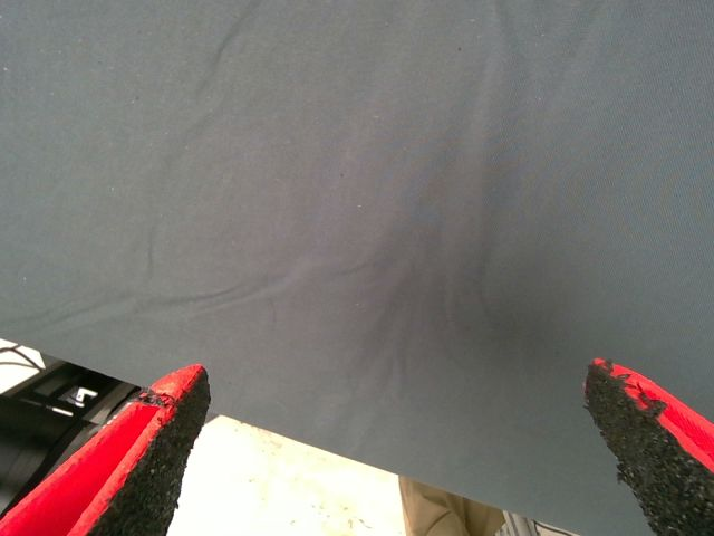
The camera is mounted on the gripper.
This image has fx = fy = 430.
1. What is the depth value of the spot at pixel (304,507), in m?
Maybe 1.480 metres.
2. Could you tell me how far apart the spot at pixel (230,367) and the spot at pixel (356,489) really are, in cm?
136.5 centimetres
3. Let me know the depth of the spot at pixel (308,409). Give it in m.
It's about 0.294 metres away.
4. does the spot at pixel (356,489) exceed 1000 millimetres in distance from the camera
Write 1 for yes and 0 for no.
1
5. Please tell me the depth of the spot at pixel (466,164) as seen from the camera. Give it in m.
Around 0.236 metres.
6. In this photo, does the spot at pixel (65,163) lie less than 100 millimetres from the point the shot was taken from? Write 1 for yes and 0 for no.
0
